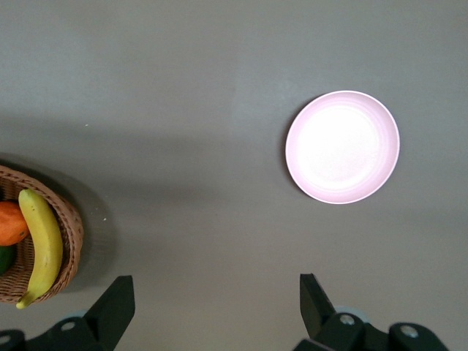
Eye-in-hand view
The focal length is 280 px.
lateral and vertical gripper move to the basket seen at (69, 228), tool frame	0.267 m to the left, 0.063 m down
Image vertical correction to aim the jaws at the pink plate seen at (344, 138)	up
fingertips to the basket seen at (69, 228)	0.412 m
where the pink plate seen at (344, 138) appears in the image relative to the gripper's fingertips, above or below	above
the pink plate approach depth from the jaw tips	0.347 m
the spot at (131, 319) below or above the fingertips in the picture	below
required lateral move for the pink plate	right
